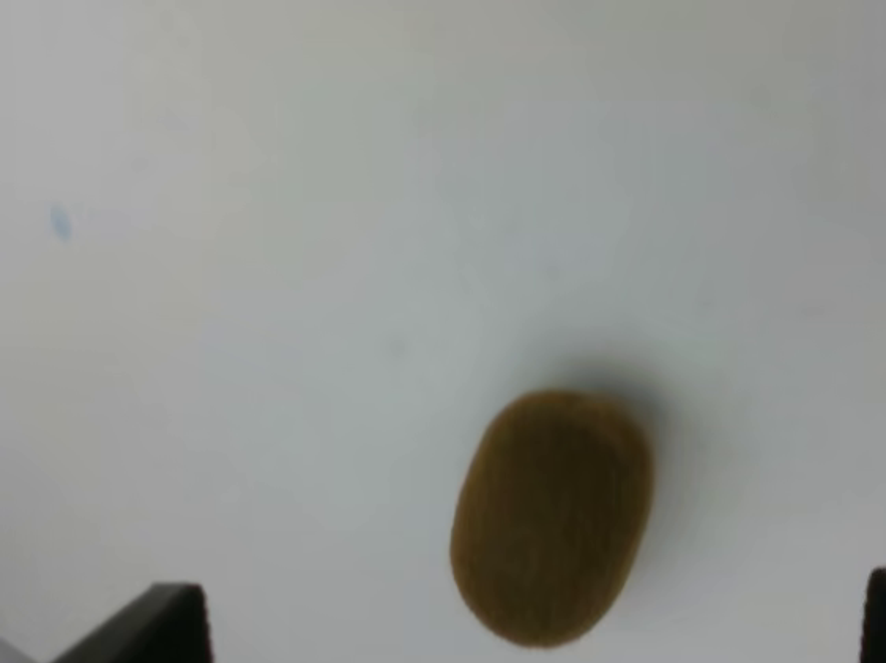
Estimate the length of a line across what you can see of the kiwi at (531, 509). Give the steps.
True span ≈ 5.1 cm
Edge pixels: (463, 487), (638, 545)
Apparent span = sqrt((638 - 463)^2 + (545 - 487)^2) = 184 px
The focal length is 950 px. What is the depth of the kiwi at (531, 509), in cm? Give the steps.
Depth = focal length * true span / apparent span = 950 * 5.1 / 184 = 26.3 cm
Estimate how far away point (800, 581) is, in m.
0.296
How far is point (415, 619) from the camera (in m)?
0.103
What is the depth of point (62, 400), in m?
0.328
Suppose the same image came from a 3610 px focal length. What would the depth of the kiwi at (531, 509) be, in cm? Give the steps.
Depth = focal length * true span / apparent span = 3610 * 5.1 / 184 = 100.1 cm
